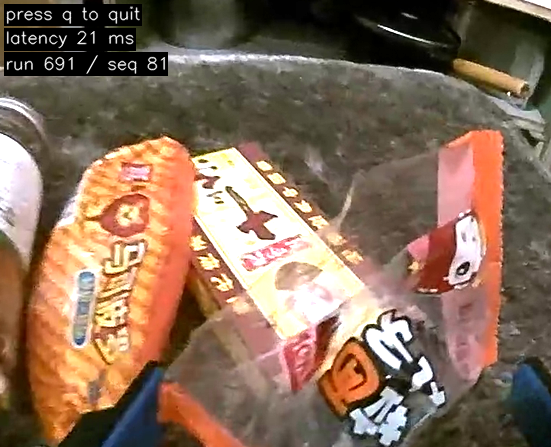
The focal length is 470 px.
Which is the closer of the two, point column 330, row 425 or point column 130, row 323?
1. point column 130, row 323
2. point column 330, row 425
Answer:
2
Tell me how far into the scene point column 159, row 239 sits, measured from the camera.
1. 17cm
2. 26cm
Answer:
1
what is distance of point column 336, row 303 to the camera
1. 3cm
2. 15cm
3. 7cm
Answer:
2
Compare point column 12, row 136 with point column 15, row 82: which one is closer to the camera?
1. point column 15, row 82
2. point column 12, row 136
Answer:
2
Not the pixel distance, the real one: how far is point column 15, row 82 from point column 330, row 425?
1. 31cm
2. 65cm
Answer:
1
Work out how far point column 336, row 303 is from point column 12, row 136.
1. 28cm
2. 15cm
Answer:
2
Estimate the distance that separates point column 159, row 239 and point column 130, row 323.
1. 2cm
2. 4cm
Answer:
2
